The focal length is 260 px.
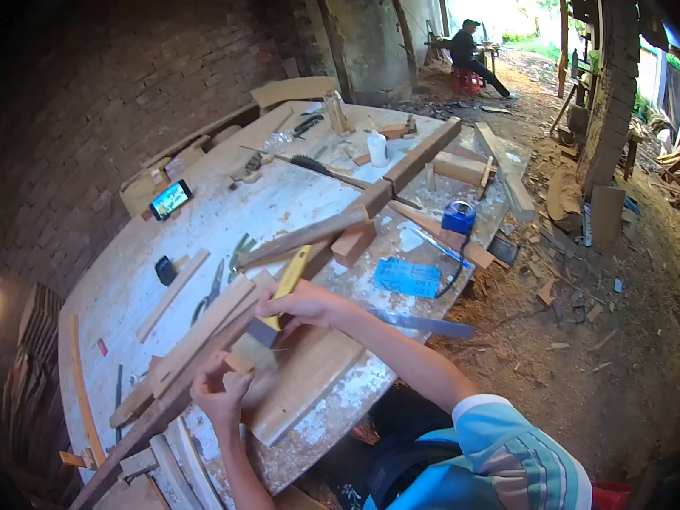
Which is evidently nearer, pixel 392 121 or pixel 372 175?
pixel 372 175

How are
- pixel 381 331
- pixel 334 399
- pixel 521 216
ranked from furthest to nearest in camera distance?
pixel 521 216 → pixel 334 399 → pixel 381 331

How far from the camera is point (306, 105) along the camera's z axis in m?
1.11

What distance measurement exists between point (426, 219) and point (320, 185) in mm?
297

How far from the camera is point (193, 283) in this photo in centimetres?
56.7

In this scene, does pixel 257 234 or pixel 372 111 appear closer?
pixel 257 234

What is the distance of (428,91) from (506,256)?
11.871 ft

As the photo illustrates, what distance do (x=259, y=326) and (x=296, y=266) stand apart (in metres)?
0.10

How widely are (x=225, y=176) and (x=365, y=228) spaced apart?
0.61 metres

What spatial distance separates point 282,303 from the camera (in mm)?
323

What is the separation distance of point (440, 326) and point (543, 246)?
1346mm

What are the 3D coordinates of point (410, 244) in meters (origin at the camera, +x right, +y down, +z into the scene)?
(0.137, -0.021, 0.492)

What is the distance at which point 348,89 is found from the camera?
254.2 cm

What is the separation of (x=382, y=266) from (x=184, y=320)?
45.3cm

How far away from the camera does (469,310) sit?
3.765 feet

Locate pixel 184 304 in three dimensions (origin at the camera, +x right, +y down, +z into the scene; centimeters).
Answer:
(-37.2, 11.5, 53.8)

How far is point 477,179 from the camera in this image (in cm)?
52.1

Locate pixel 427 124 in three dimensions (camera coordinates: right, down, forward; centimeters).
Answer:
(30.2, -45.5, 79.1)

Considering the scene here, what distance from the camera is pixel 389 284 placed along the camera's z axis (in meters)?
0.45

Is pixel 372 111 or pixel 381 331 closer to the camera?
pixel 381 331

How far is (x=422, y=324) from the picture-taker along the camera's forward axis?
15.19 inches

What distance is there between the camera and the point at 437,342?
1.11m

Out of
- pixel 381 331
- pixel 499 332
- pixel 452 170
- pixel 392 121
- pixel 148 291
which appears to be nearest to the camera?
pixel 381 331
